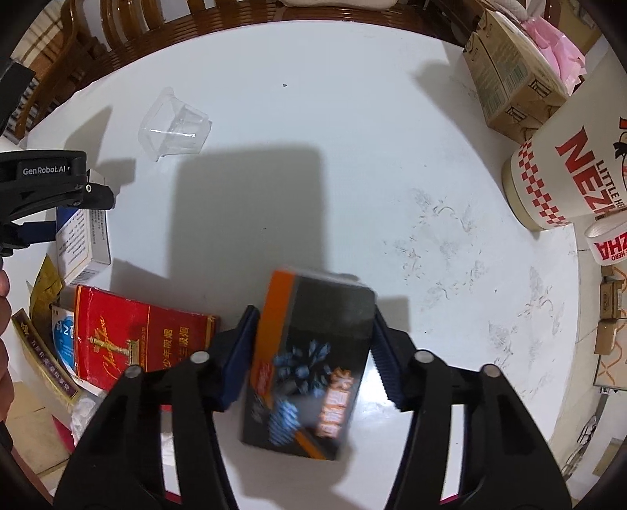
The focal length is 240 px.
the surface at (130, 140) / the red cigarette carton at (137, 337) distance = 16.2 cm
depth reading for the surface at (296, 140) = 13.9 cm
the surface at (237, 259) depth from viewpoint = 12.8 cm
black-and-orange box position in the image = (309, 369)
